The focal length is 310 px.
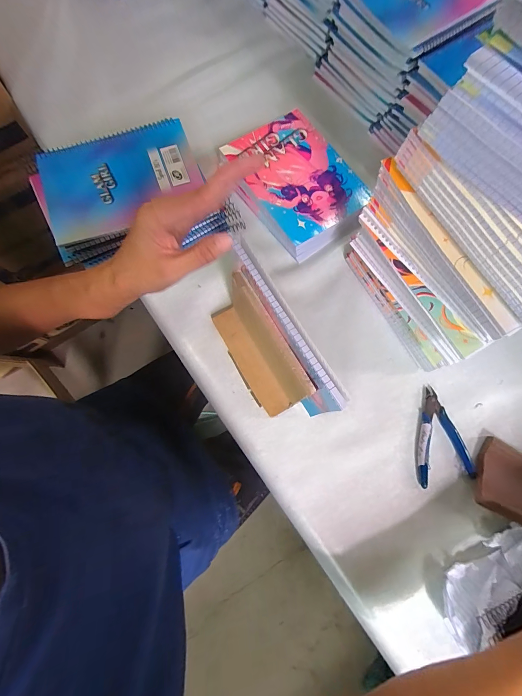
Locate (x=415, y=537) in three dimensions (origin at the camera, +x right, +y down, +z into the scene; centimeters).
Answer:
(19.3, 23.5, 38.9)

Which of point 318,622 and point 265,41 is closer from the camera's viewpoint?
point 265,41

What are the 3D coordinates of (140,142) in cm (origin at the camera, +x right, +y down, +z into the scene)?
(-16.7, -28.6, 43.4)

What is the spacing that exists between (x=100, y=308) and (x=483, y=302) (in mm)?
352

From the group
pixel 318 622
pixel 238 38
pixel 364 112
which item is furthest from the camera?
pixel 318 622

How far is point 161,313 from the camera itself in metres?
0.45

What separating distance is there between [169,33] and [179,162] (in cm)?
41.4

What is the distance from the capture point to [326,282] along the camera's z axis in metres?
0.47

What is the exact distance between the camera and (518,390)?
0.44 m

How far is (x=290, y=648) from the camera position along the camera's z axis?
1063 mm

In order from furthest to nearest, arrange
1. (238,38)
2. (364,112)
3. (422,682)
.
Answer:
(238,38) > (364,112) > (422,682)

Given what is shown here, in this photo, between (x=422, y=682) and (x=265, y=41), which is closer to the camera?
(x=422, y=682)

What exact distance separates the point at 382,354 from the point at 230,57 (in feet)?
1.99

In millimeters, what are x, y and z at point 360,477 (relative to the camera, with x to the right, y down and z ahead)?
(127, 166, 402)

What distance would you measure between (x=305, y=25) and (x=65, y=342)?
128.2cm

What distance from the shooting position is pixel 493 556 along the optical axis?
0.38 metres

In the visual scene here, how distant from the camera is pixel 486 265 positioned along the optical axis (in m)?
0.26

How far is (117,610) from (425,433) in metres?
0.37

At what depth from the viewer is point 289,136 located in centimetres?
48.3

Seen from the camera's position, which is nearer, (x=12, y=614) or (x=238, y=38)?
(x=12, y=614)

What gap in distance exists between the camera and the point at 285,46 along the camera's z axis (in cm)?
58.9

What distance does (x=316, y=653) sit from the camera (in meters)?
1.06

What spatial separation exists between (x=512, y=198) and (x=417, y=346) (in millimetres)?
221
